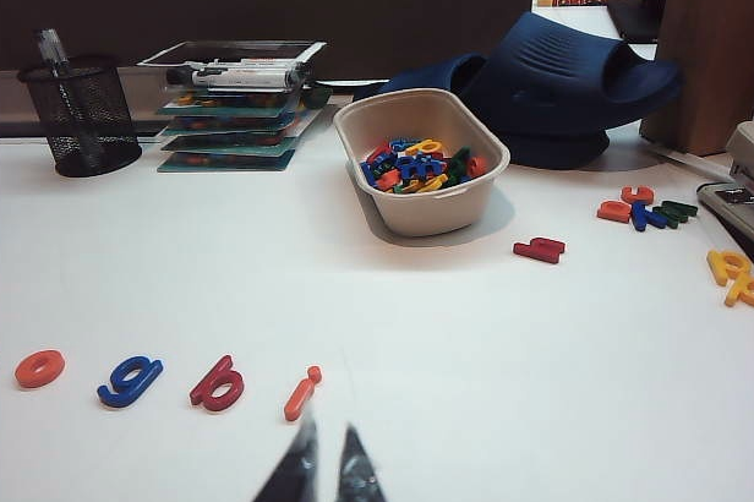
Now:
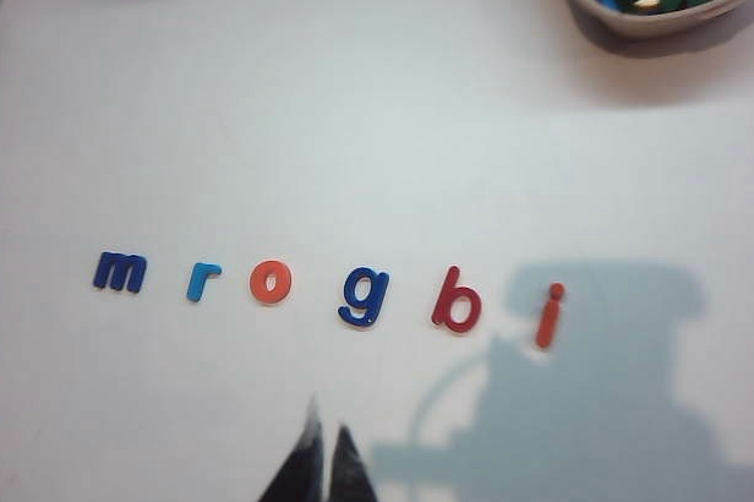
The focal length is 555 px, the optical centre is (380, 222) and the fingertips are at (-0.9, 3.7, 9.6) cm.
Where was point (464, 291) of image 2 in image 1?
[230, 374]
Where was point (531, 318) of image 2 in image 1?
[286, 396]
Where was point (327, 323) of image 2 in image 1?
[83, 404]
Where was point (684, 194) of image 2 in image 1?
[428, 319]
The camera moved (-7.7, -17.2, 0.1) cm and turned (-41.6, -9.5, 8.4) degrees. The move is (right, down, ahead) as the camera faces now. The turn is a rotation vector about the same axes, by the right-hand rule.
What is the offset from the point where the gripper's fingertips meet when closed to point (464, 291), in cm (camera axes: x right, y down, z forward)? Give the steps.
Same point in image 1: (230, 374)
Lens distortion: small
With the camera's turn undone = (230, 374) rotated by (41.6, 9.5, -8.4) degrees = (316, -35)
Parallax in y = -35 - 291 = -326 px
Pixels from centre = -35 - 222 = -257 px
Depth = (focal length * move down - pixels from centre * move ahead) / parallax = (555 * (-17.2) - (-257) * 0.1) / (-326) = (-9546 - (-25.7)) / (-326) = -9520.3 / (-326) = 29.2 cm
Right of the camera = (x - centre x) * depth / focal length = (464 - 380) * 29.2 / 555 = 4.4 cm
Down from the camera = (y - centre y) * depth / focal length = (291 - 222) * 29.2 / 555 = 3.6 cm
Offset = (right, down, depth) - fingertips = (4.4, 3.6, 29.2) - (-0.9, 3.7, 9.6) = (5.3, -0.1, 19.6) cm
Between the fingers? no
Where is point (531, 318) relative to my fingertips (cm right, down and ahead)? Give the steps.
Same point in image 1: (286, 396)
Lens distortion: small
With the camera's turn undone = (286, 396) rotated by (41.6, 9.5, -8.4) degrees = (376, -21)
Parallax in y = -21 - 318 = -339 px
Pixels from centre = -21 - 222 = -243 px
Depth = (focal length * move down - pixels from centre * move ahead) / parallax = (555 * (-17.2) - (-243) * 0.1) / (-339) = (-9546 - (-24.3)) / (-339) = -9521.7 / (-339) = 28.1 cm
Right of the camera = (x - centre x) * depth / focal length = (531 - 380) * 28.1 / 555 = 7.6 cm
Down from the camera = (y - centre y) * depth / focal length = (318 - 222) * 28.1 / 555 = 4.9 cm
Offset = (right, down, depth) - fingertips = (7.6, 4.9, 28.1) - (-0.9, 3.7, 9.6) = (8.5, 1.2, 18.5) cm
Between the fingers? no
